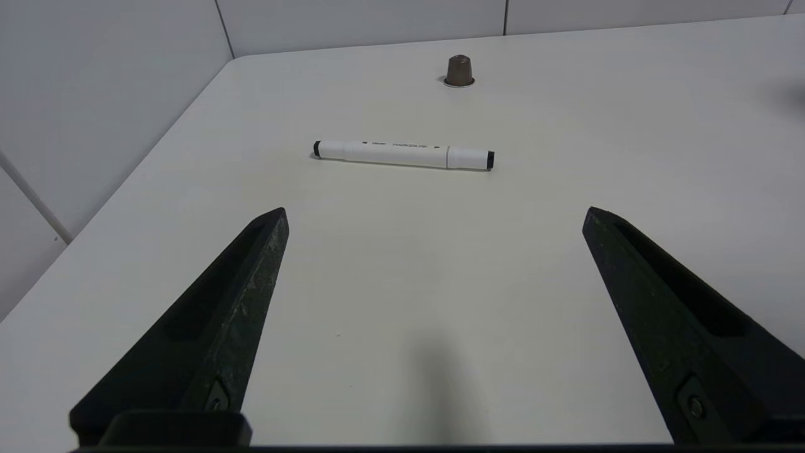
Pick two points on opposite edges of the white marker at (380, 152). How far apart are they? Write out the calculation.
Actual size ≈ 17.2 cm
Edges: (313, 148), (494, 160)
Size in the image = √((494 - 313)² + (160 - 148)²) = 181 px
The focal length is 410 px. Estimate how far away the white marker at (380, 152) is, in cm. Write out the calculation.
Depth = focal length × actual size / size in the image = 410 × 17.2 / 181 = 39.0 cm
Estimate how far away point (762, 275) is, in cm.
25.7
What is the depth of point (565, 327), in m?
0.244
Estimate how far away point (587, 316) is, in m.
0.249
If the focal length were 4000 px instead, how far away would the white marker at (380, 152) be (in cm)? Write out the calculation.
Depth = focal length × actual size / size in the image = 4000 × 17.2 / 181 = 380.1 cm
